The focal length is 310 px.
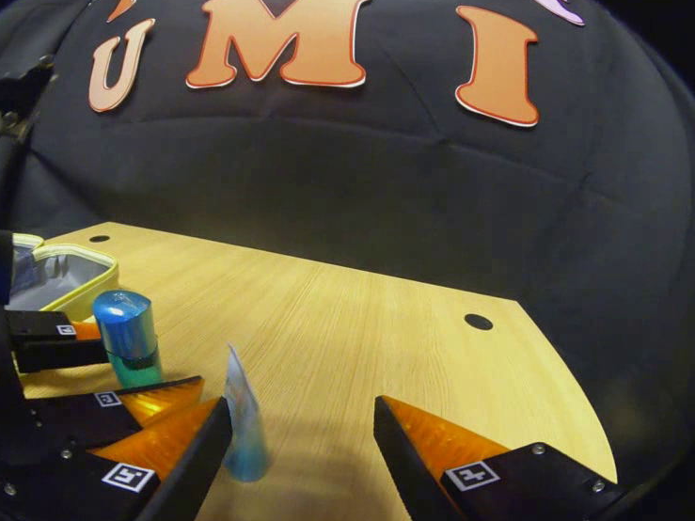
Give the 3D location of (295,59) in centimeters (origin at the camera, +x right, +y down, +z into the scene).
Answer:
(-7.4, -41.2, 42.5)

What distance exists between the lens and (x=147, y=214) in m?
0.615

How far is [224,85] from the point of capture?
45.7 centimetres

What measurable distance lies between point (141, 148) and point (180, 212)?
20.8 centimetres

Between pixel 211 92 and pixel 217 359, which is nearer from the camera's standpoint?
pixel 217 359

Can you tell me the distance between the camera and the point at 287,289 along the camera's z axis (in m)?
0.481

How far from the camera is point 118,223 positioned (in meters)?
0.643

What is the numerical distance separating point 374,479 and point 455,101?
0.582m

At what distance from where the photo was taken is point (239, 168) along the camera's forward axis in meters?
0.537

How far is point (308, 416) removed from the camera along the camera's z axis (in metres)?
0.242

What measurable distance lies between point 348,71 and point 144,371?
0.547m

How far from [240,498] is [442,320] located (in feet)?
1.324

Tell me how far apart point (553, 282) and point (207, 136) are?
782 mm

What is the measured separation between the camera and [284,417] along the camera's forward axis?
0.235m

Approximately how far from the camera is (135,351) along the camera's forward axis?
0.137 metres

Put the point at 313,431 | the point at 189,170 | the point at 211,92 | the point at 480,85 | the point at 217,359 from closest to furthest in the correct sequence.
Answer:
the point at 313,431 < the point at 217,359 < the point at 480,85 < the point at 211,92 < the point at 189,170

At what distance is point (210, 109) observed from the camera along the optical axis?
18.99 inches

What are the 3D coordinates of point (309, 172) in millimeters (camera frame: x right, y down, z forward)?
(-64, -181, 524)

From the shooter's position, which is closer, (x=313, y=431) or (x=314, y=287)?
(x=313, y=431)

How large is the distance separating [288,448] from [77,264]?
42.7 cm

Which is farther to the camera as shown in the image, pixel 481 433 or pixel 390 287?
pixel 390 287

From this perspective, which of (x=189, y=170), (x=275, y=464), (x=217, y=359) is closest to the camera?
(x=275, y=464)

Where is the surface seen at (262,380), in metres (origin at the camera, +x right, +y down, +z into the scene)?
(-0.083, 0.138, 0.276)
